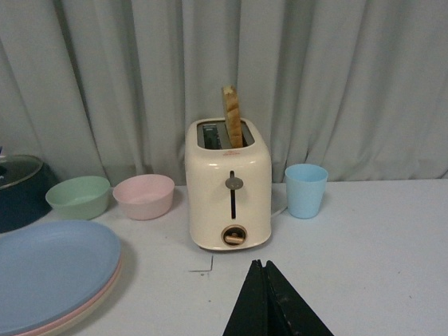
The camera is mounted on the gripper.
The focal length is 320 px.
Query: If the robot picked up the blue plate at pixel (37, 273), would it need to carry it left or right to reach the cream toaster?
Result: right
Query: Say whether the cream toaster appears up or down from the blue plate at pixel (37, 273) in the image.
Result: up
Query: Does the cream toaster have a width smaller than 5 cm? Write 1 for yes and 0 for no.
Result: 0
